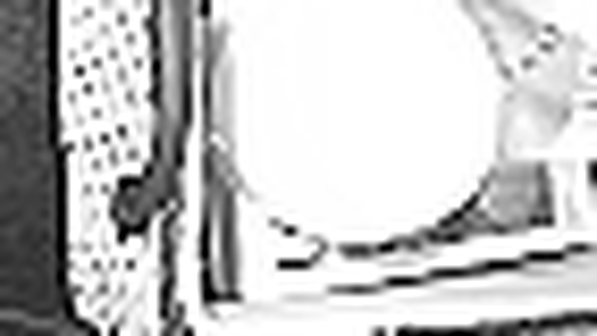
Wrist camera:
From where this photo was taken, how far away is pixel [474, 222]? 20.0 inches
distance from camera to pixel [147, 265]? 13.5 inches
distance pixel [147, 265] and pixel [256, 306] 3.2 inches
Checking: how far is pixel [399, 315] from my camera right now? 15.0 inches
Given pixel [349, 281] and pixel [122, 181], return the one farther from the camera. Pixel [349, 281]
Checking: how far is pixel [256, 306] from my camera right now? 15.9 inches
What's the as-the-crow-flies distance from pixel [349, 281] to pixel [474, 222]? 4.0 inches
